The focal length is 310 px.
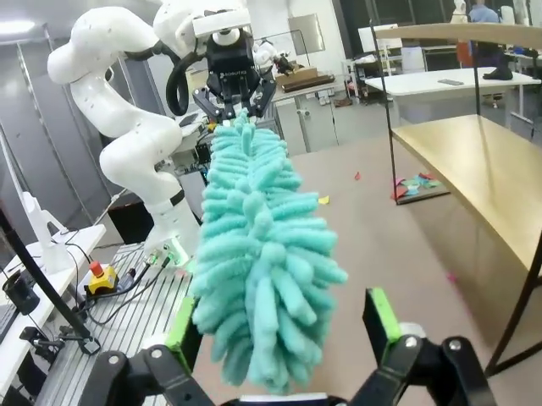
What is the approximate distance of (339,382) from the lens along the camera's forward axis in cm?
31.7

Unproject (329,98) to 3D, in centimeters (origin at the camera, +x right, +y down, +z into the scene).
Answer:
(103.7, -197.8, 510.9)

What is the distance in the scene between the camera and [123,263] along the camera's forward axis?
94.1 cm

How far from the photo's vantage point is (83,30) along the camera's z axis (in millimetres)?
514

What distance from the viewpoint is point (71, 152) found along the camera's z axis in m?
3.274

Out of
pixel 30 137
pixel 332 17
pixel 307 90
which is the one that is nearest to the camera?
pixel 307 90

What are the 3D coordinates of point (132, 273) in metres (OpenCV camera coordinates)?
(-0.431, 0.198, 0.867)

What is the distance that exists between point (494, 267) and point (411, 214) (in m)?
0.209

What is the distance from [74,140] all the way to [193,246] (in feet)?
11.718

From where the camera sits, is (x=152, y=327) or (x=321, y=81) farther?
(x=321, y=81)

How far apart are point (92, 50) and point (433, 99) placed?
1549 mm

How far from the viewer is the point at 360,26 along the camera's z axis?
5.676 m

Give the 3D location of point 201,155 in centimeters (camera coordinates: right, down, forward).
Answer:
(-55.7, -43.8, 237.6)

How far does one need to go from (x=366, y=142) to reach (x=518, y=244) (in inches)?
29.94

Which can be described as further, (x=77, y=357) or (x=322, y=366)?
(x=77, y=357)

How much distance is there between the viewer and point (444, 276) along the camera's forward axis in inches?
15.86

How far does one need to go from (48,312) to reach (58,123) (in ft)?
11.211

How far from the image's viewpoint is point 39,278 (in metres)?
0.441

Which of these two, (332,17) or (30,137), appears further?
(332,17)

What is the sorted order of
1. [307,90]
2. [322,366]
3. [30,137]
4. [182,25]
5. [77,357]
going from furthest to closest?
1. [30,137]
2. [307,90]
3. [77,357]
4. [182,25]
5. [322,366]

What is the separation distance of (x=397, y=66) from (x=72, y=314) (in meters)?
5.738

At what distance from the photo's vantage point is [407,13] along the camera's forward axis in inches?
235.29

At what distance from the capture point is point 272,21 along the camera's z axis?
5016 millimetres
